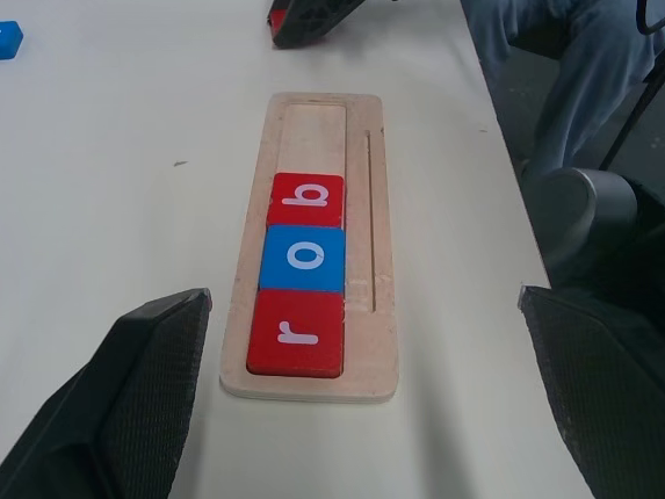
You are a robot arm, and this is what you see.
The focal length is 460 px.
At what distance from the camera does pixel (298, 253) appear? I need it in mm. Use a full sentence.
Seen from the camera, pixel (298, 253) lies at a depth of 165 mm.
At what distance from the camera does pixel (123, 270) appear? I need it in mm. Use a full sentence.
Seen from the camera, pixel (123, 270) lies at a depth of 175 mm.
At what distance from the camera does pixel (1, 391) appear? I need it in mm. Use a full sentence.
Seen from the camera, pixel (1, 391) lies at a depth of 145 mm.
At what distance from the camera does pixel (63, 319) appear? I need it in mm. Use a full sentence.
Seen from the camera, pixel (63, 319) lies at a depth of 161 mm.
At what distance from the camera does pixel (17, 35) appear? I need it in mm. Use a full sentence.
Seen from the camera, pixel (17, 35) lies at a depth of 270 mm.
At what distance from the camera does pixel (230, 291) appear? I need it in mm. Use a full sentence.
Seen from the camera, pixel (230, 291) lies at a depth of 170 mm.
